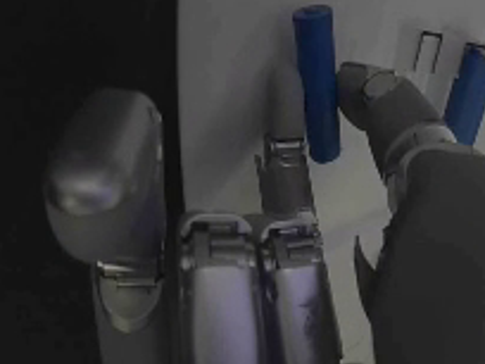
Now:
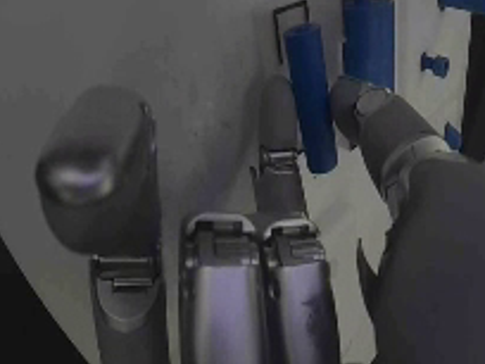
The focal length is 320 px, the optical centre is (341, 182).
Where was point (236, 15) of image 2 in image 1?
[388, 20]
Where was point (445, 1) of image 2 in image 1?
out of view
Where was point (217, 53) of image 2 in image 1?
[368, 41]
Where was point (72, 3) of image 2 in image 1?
out of view
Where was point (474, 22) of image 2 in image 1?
out of view
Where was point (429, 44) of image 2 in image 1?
out of view
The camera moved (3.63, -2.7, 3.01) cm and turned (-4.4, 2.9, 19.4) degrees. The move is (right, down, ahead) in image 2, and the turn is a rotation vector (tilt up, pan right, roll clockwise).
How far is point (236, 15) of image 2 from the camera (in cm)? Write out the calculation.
In image 1: (388, 20)
Lens distortion: too large to triangulate
Estimated depth ≈ 12.8 cm
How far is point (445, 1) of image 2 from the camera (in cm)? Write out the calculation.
In image 1: out of view, so can't triangulate
Estimated depth ≈ 24.1 cm
